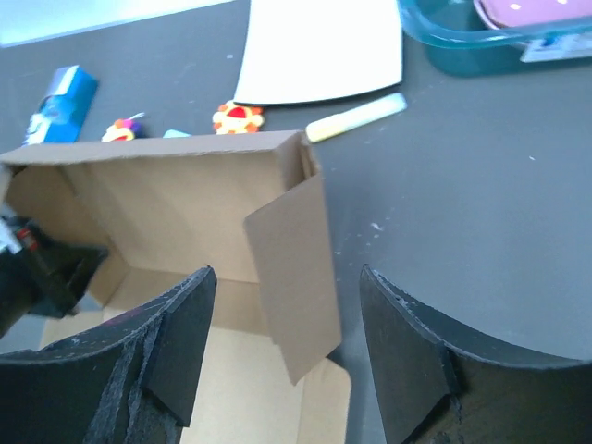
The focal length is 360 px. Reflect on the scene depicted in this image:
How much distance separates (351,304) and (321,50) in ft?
1.07

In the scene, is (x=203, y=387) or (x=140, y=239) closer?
(x=203, y=387)

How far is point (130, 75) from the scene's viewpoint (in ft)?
1.93

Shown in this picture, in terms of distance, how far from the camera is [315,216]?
0.825 feet

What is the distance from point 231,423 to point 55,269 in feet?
0.73

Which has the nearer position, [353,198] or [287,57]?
[353,198]

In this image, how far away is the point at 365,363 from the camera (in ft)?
1.13

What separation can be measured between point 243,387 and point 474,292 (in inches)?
9.60

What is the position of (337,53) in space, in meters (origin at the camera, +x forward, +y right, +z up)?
(0.463, 0.053, 0.221)

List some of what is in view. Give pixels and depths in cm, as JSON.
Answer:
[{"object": "box", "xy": [176, 203], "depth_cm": 35.3}]

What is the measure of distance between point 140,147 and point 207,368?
239 millimetres

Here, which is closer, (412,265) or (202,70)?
(412,265)

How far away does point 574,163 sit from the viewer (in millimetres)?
353

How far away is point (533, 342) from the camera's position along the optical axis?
0.31 metres

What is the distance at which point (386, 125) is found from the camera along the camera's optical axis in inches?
16.73

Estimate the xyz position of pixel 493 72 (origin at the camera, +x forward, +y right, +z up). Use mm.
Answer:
(402, 221, 171)

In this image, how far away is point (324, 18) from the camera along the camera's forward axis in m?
0.49

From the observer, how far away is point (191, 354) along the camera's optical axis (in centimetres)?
11.3
